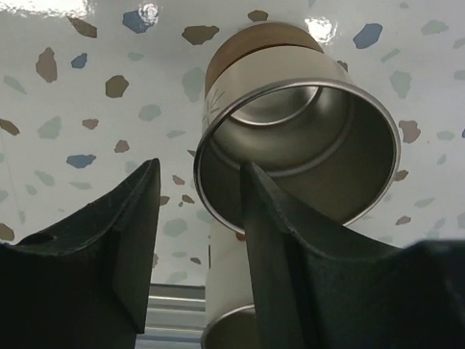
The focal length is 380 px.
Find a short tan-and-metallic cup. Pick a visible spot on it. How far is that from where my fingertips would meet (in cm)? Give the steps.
Where the fingertips would meet: pixel (199, 169), depth ≈ 14.9 cm
Short tan-and-metallic cup: pixel (285, 111), depth ≈ 22.5 cm
Ahead = object depth - fingertip depth = 22.5 - 14.9 = 7.6 cm
Right of the fingertips ≈ 5.1 cm
Down from the fingertips ≈ -2.6 cm
Distance = √(ahead² + right² + down²) = √(7.6² + 5.1² + (-2.6)²) = 9.5 cm
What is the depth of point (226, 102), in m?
0.135
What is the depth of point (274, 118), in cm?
22.8
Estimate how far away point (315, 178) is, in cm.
18.4
